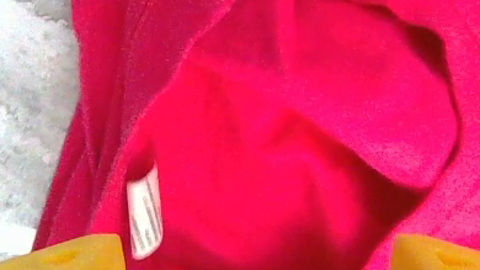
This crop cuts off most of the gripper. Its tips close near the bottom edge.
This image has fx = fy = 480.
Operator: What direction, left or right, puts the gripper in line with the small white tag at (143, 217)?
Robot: Left.
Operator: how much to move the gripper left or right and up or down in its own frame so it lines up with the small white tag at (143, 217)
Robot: Left 3.5 cm, down 3.2 cm.
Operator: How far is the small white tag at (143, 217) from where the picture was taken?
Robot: 15.1 cm.
